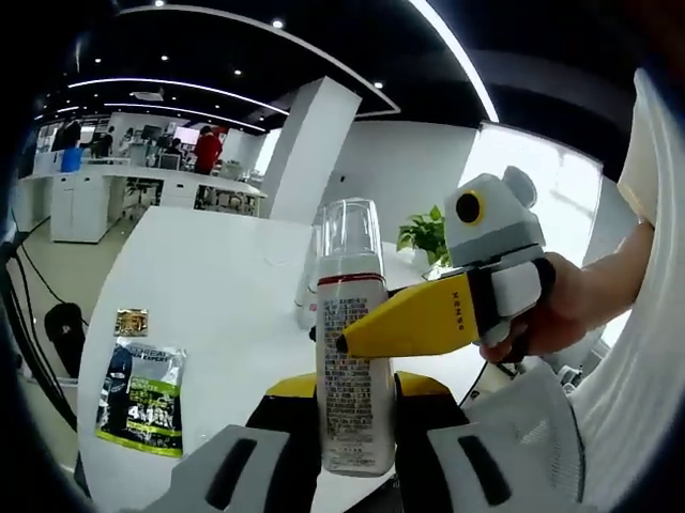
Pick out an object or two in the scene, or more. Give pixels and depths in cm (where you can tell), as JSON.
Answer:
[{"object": "white worktop", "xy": [214, 289], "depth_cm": 40.0}, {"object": "white clear-capped spray bottle", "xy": [355, 412]}, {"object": "green-and-black sachet", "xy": [140, 398]}]

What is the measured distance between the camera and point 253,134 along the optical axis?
16.451 feet

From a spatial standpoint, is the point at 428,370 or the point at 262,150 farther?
the point at 262,150

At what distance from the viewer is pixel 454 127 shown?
2.392 m

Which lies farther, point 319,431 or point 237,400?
point 237,400

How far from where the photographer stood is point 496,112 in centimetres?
160.9

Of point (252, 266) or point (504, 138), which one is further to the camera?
point (504, 138)

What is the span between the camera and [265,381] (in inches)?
10.34

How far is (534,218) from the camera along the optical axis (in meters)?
0.120

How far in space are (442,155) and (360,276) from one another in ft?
10.188

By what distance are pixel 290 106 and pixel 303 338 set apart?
16.640 ft

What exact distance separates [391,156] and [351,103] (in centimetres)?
100.5

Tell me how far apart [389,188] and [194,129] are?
13.457 ft

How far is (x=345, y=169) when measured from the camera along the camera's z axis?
355.8cm

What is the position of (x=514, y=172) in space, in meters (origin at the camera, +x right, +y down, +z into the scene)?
(0.122, -0.074, 0.127)

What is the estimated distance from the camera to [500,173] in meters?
2.075

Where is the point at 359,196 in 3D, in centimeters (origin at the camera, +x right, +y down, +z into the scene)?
(9.0, -115.1, 335.9)

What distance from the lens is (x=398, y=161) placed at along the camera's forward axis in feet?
9.652
